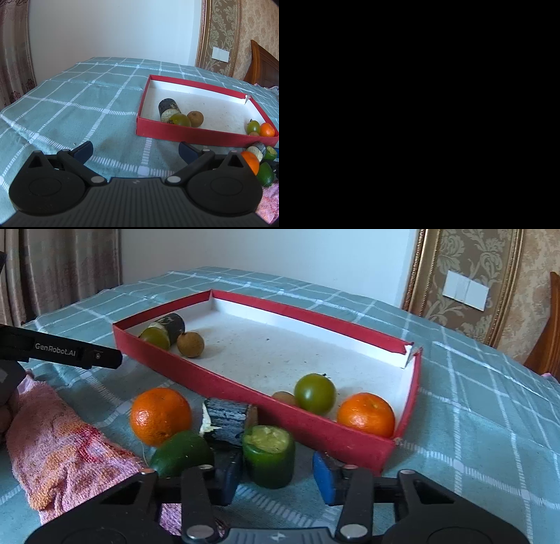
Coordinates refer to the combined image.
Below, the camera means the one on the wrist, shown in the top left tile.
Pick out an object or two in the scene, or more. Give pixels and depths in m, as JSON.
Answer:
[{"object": "checked cloth", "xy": [69, 104], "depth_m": 0.251}]

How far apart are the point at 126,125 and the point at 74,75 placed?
1.011ft

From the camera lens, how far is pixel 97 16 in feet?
2.104

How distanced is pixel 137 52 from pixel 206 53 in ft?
1.556

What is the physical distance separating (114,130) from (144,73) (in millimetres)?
299

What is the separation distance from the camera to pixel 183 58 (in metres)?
0.839

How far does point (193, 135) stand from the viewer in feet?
0.549

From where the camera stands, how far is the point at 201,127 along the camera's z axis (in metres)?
0.210

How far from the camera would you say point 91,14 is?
629 mm

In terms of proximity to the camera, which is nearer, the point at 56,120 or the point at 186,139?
the point at 186,139

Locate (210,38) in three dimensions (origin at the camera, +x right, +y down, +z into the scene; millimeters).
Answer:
(509, -492, 681)

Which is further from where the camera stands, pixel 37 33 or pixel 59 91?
pixel 37 33

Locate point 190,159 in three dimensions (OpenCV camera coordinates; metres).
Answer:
(0.050, 0.044, 0.105)

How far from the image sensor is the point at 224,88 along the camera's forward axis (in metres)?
0.301

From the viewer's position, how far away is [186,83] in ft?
1.037

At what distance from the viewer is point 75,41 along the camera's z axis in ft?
2.333

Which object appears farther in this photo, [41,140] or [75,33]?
[75,33]

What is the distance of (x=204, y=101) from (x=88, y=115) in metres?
0.266
